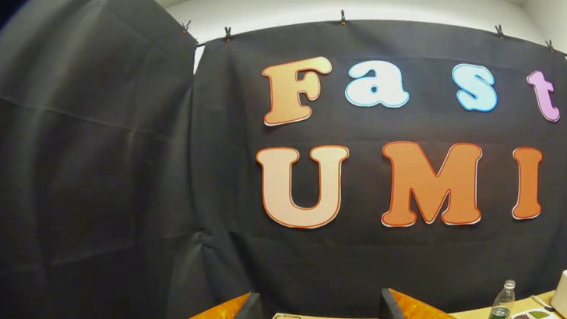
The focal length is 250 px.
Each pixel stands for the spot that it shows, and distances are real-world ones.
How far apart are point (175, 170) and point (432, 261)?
93.6 centimetres

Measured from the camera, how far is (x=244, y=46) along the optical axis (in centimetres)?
98.5

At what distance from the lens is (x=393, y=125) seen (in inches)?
29.93

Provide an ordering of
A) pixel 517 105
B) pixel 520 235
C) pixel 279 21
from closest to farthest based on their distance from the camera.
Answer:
1. pixel 520 235
2. pixel 517 105
3. pixel 279 21

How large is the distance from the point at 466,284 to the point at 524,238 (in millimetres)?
310

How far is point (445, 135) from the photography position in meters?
0.705

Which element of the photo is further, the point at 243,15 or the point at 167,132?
the point at 243,15

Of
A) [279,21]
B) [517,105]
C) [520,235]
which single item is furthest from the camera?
[279,21]

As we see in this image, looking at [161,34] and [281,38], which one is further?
[281,38]

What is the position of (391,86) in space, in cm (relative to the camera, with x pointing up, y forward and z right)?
(30.1, 78.9, 36.9)

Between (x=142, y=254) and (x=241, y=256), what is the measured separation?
0.387m

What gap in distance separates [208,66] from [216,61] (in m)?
0.043

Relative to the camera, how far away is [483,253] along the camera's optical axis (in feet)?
1.945

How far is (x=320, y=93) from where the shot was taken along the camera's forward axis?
85.6 cm

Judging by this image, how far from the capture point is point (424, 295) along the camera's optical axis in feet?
2.066

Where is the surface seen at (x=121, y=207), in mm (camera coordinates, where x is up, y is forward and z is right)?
(-130, 570, -453)

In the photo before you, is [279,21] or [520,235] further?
[279,21]

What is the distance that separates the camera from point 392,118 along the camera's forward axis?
2.516ft

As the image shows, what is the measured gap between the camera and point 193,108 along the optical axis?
0.916 m

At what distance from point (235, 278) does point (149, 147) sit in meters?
0.616

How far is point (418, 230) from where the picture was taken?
2.233 ft

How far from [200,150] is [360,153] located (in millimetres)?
572

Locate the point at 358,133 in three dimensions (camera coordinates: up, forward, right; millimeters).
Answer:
(100, 788, 244)
